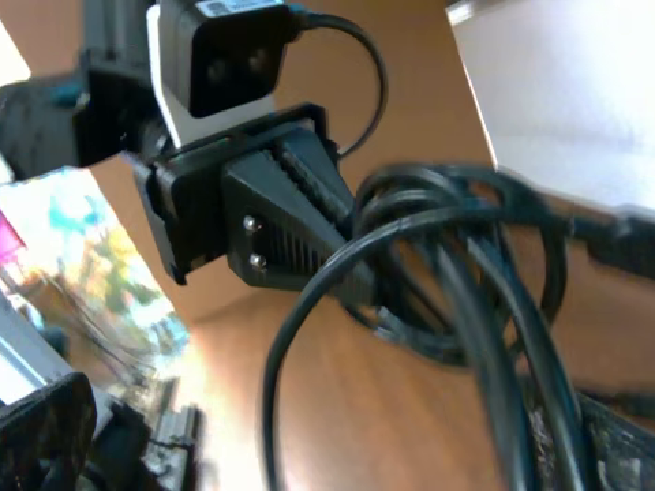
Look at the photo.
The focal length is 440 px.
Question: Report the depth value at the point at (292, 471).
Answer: 52.4 cm

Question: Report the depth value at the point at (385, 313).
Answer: 17.1 cm

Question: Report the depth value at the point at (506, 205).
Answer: 11.1 cm

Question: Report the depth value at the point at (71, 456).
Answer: 8.6 cm

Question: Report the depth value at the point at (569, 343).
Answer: 52.9 cm

